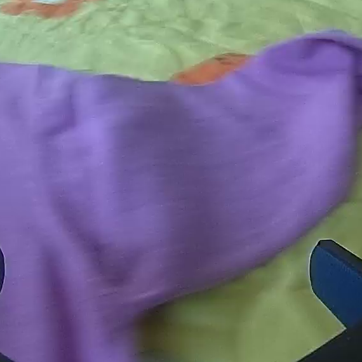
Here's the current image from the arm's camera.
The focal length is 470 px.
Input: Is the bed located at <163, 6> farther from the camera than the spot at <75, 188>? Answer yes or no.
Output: yes
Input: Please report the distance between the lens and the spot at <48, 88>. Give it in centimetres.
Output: Close to 29.1 cm.
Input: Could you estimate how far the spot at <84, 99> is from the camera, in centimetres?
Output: Its depth is about 27.7 cm.
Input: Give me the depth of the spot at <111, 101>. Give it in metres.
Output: Around 0.276 m.
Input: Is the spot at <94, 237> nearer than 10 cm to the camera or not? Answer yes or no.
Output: no
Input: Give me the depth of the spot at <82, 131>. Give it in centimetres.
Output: Looks like 25.6 cm.
